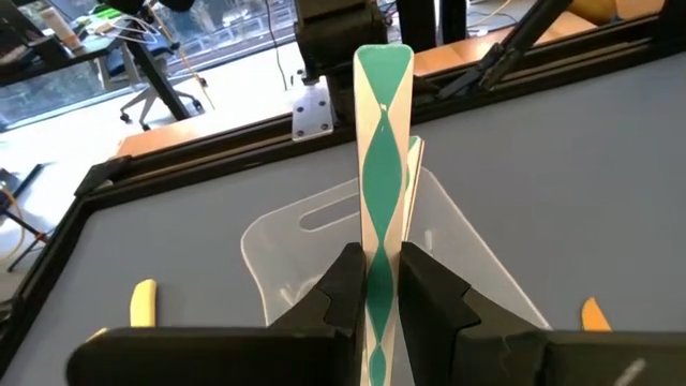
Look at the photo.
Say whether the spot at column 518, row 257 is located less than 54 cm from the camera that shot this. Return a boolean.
true
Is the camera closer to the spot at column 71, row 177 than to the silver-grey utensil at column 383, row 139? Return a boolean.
false
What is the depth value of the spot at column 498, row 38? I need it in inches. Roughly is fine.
approx. 20 in
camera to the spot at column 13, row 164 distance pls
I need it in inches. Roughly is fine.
approx. 102 in
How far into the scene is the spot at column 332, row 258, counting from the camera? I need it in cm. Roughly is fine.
approx. 28 cm
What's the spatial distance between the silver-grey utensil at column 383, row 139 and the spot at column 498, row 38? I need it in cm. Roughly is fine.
approx. 51 cm
